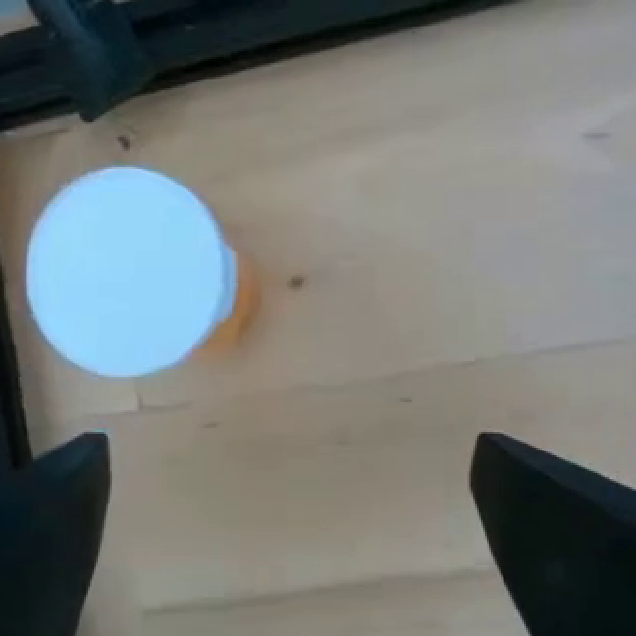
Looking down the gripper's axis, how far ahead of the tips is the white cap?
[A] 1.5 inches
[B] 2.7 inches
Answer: [A]
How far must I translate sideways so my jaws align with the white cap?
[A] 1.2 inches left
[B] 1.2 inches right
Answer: [A]
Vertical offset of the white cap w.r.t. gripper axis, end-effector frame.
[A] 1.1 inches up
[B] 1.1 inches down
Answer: [A]
